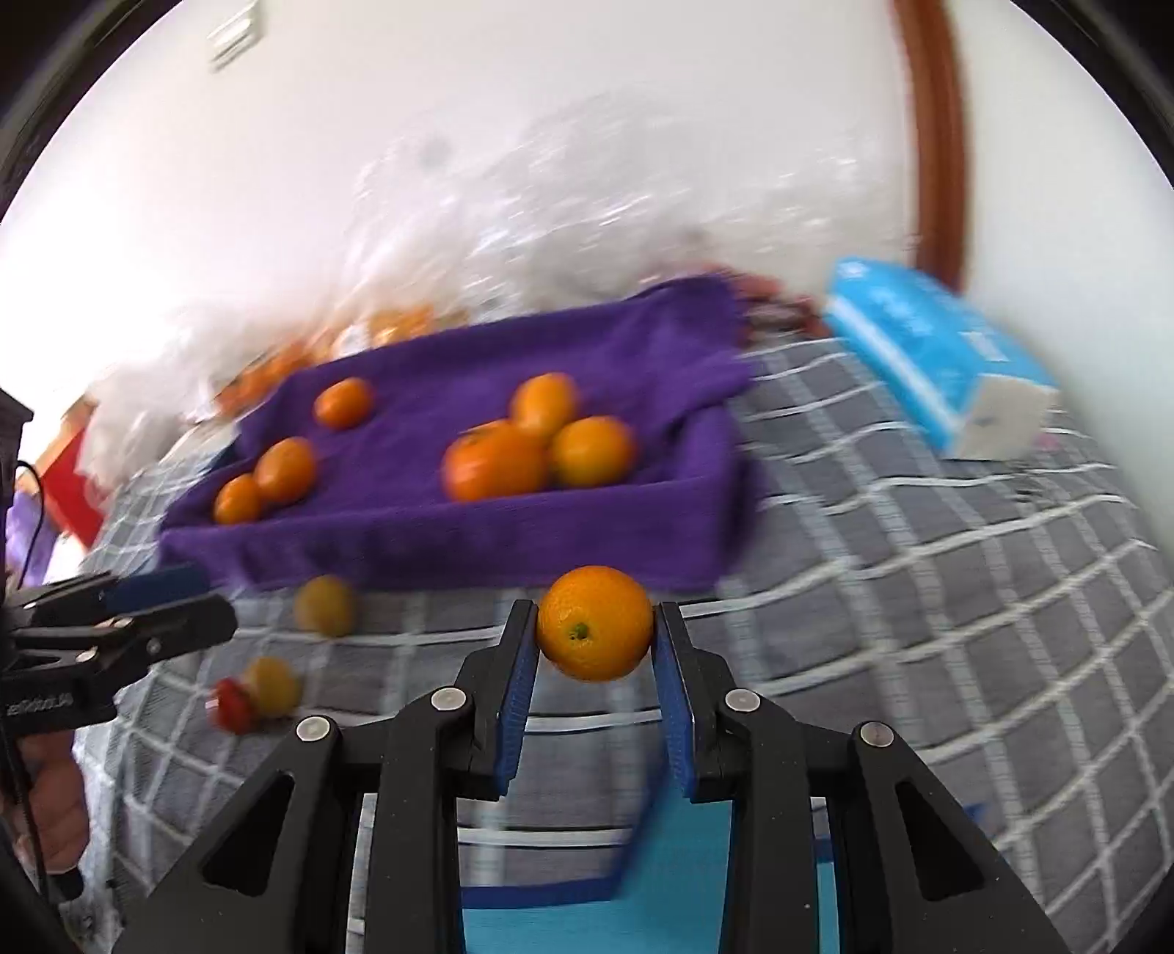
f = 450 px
Destination is the orange seen at <596, 614>. Moving the blue tissue pack there: closer to the camera or farther from the camera?
[a] farther
[b] closer
b
Right or left: which way would the blue tissue pack need to move to be horizontally centred in the frame?
[a] left
[b] right
a
Picture-wise, does getting the blue tissue pack to the orange seen at <596, 614> require moving it down or up?
[a] down
[b] up
a
The blue tissue pack is the target. Which way does the orange seen at <596, 614> have to move in the image to reach it, right or left?
[a] left
[b] right
b
With the gripper fingers opening to 2 inches, is the orange seen at <596, 614> narrow enough to fit between them?
[a] No
[b] Yes
b
